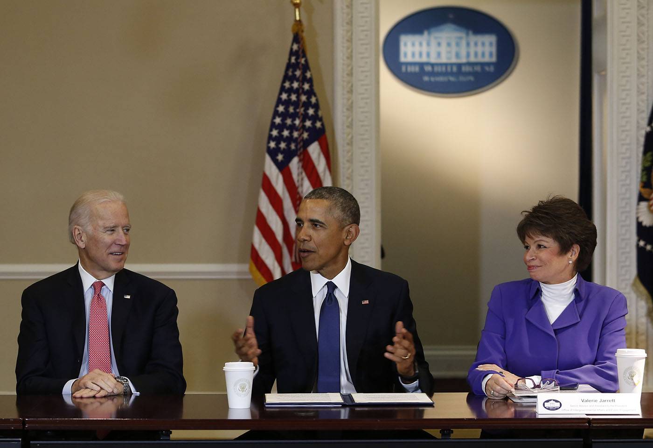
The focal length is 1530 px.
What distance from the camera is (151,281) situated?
593 centimetres

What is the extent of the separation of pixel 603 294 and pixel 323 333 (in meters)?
1.03

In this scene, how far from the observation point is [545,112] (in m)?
13.5

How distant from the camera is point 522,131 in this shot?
13586 mm

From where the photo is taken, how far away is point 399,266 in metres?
13.6

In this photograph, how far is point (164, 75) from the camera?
9609mm

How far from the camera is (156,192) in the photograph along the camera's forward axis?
9594 mm

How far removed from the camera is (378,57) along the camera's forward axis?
9531mm

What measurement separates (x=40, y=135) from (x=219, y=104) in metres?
1.14

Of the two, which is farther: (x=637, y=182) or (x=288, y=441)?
(x=637, y=182)

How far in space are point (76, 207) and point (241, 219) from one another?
12.4 feet

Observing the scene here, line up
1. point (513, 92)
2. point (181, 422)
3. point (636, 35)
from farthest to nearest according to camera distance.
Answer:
point (513, 92) → point (636, 35) → point (181, 422)

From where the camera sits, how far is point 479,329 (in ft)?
45.2

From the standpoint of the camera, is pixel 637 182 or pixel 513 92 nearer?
pixel 637 182

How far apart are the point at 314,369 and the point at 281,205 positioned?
3.63 meters

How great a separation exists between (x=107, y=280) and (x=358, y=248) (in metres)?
3.91

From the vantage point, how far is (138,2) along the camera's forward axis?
9.59 m

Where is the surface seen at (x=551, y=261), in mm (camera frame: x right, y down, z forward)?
(817, 137, 5562)

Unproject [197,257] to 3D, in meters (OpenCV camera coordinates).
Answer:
(-0.81, 0.21, 9.61)

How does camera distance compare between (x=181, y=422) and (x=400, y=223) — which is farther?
(x=400, y=223)

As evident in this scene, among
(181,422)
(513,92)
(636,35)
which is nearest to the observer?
(181,422)

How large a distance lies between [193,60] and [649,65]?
2836mm

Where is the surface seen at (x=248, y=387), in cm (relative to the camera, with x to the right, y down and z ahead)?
(-22, 46, 432)
